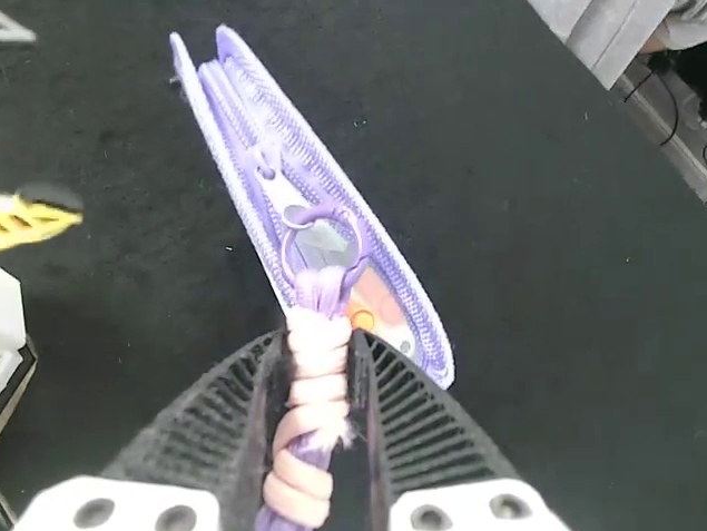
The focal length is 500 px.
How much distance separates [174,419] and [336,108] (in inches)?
12.71

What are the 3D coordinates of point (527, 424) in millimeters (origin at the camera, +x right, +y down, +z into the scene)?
(120, 110, 352)

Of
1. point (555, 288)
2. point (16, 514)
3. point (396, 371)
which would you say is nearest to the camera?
point (396, 371)

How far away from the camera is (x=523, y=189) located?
40.0 centimetres

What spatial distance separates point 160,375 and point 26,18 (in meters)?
0.267

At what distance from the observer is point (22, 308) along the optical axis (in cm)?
30.0

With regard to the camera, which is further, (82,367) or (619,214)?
(619,214)

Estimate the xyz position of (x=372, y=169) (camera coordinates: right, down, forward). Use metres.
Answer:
(0.014, -0.071, 0.375)

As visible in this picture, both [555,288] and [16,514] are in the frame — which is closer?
[16,514]

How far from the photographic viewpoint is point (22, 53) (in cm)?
33.9

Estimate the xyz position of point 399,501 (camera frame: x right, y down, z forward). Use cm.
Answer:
(0.7, 3.6, 7.7)

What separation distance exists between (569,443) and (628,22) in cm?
51.2

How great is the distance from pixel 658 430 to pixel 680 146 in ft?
4.084

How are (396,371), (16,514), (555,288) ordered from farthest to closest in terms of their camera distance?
(555,288) → (16,514) → (396,371)

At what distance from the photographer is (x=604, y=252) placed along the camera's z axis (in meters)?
0.402

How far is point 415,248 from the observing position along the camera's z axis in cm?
36.6

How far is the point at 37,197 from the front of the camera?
0.318 meters

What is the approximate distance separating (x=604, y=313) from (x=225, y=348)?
28.1 cm

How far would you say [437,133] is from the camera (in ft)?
1.299

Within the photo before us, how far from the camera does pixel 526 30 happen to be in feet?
1.444

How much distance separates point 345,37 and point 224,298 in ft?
0.751

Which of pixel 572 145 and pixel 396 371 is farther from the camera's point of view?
pixel 572 145

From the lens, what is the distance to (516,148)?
0.408m
